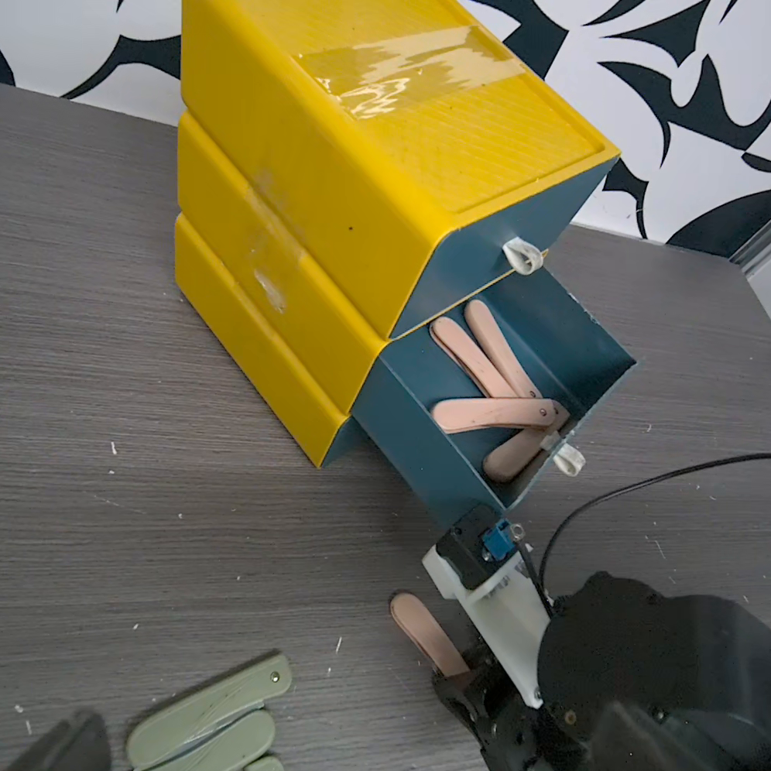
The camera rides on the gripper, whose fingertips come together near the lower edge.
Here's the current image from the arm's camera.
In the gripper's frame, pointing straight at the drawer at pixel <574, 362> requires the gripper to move down.
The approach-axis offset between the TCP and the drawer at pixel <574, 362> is 32 cm.
